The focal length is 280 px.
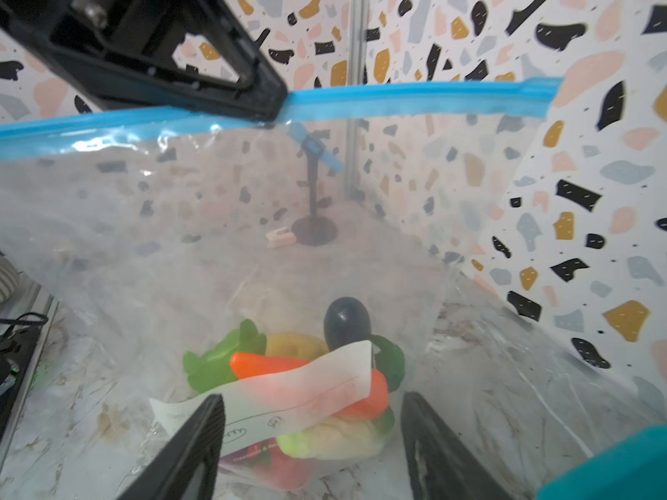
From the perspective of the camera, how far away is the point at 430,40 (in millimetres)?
545

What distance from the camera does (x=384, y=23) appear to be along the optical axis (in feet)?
2.040

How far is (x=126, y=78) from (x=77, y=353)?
492mm

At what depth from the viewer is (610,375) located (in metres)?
0.438

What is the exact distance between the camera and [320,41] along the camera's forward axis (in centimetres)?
66.0

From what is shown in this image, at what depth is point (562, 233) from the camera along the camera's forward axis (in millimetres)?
448

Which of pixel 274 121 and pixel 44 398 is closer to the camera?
pixel 274 121

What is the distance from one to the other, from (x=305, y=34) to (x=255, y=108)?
0.671m

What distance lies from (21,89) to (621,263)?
965mm

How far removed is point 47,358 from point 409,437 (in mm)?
559

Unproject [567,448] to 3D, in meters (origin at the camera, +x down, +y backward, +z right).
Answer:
(0.214, -0.345, 0.268)

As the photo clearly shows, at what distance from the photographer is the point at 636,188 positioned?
1.209 feet

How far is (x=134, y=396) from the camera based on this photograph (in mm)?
360

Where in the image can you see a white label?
[309,390]

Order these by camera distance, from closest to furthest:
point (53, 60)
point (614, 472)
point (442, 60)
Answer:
point (53, 60)
point (614, 472)
point (442, 60)

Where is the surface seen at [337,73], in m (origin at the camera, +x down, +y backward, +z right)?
(-0.421, -0.714, 0.006)

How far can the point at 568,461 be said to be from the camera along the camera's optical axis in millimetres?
335
